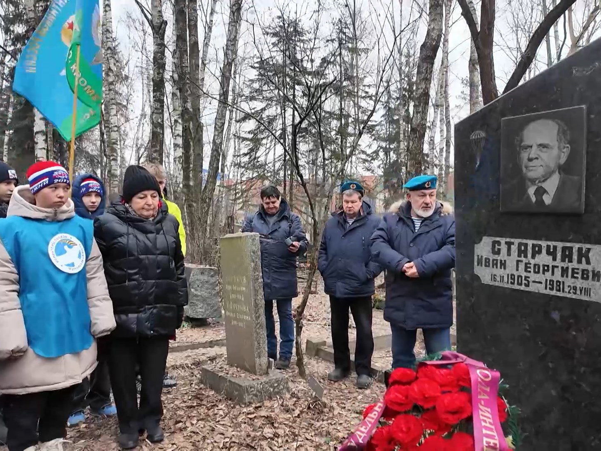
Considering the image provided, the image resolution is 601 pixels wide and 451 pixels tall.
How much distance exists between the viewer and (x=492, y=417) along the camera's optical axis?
1.59 m

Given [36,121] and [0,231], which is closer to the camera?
[0,231]

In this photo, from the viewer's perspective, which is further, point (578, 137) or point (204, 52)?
point (204, 52)

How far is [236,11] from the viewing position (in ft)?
30.5

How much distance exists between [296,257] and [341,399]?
1.46 m

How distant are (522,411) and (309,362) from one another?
3.07m

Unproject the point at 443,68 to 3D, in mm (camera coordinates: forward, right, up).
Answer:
(13184, 3875, 4261)

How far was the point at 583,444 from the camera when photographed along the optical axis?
234 centimetres

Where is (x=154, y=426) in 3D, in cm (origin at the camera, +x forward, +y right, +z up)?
(334, -100, -138)

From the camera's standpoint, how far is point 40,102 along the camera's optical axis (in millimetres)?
4892

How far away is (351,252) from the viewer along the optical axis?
4.57 meters

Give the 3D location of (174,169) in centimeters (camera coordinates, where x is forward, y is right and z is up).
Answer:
(983, -254, 113)

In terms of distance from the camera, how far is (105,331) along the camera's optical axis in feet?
9.41

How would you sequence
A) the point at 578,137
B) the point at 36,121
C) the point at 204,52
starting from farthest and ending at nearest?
the point at 204,52 → the point at 36,121 → the point at 578,137

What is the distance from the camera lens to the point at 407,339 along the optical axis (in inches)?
161

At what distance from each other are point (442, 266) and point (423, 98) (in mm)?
3501

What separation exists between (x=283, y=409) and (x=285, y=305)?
1.40 meters

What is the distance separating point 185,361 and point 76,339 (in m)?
2.64

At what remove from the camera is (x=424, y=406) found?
5.29ft

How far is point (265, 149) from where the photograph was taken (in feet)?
58.5

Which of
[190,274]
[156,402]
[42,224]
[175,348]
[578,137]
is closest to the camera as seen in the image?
[578,137]

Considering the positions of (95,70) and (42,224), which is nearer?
(42,224)

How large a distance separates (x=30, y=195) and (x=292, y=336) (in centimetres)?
289
